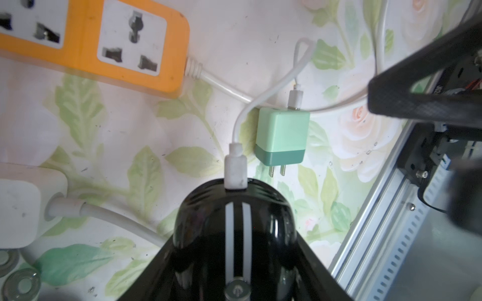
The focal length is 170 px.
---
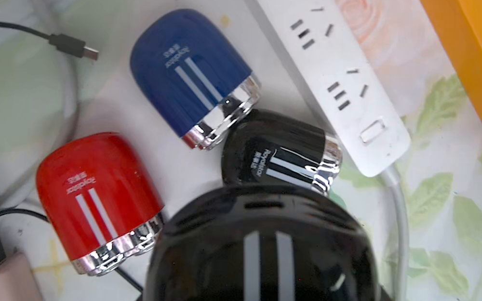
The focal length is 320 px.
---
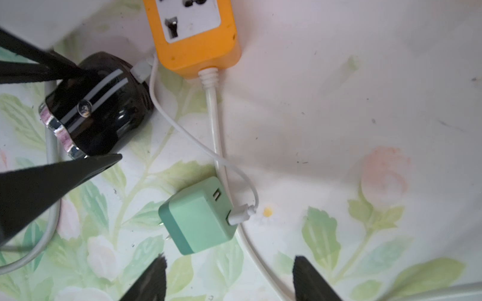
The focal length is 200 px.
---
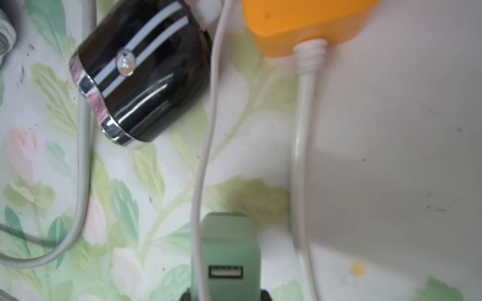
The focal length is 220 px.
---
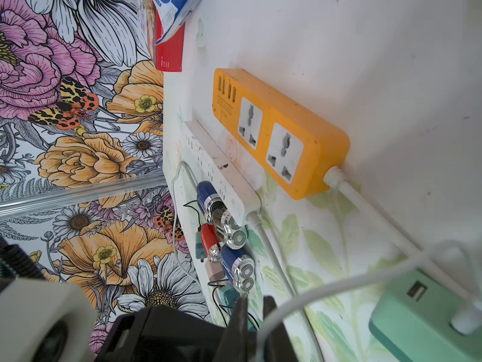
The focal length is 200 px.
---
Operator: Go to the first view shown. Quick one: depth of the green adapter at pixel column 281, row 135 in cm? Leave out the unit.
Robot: 14.2
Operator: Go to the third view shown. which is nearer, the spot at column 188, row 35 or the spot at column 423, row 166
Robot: spot at column 188, row 35
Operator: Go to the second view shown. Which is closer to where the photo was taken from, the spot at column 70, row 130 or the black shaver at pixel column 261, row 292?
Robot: black shaver at pixel column 261, row 292
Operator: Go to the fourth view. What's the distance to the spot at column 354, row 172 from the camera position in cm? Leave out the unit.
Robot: 11.7
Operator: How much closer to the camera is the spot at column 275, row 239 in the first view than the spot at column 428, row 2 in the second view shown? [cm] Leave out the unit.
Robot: 13.6
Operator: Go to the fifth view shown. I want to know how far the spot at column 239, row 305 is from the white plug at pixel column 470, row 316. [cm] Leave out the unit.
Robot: 10.3
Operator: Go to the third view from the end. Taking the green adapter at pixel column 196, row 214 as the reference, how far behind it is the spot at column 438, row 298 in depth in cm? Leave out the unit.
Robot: 3.3
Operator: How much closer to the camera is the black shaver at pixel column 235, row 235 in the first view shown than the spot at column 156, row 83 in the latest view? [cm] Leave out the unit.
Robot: 49.7
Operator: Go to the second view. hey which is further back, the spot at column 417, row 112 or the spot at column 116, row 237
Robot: spot at column 417, row 112
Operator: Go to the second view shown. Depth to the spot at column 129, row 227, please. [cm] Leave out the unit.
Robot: 18.4
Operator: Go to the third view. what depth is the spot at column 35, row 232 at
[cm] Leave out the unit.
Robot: 18.2
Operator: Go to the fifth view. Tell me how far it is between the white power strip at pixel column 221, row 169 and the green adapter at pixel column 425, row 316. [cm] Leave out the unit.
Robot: 23.8
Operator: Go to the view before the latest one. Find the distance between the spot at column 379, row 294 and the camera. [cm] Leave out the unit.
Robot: 12.2
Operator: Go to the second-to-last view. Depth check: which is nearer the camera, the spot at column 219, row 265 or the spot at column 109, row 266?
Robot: spot at column 219, row 265
